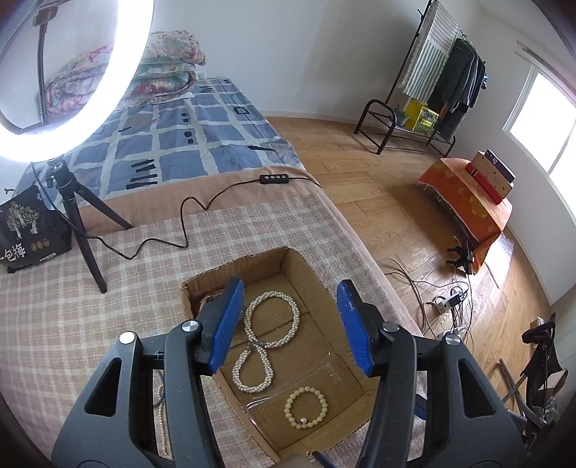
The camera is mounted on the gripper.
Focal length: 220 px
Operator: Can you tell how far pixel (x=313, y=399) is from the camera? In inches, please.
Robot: 8.9 in
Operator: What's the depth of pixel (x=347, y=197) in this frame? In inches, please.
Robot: 43.4 in
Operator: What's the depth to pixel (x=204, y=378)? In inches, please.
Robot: 8.7 in
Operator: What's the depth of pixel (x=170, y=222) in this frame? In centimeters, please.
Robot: 36.3 cm
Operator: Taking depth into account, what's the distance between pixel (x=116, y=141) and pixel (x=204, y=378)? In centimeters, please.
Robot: 69.5 cm
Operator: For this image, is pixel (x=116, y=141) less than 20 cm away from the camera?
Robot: no
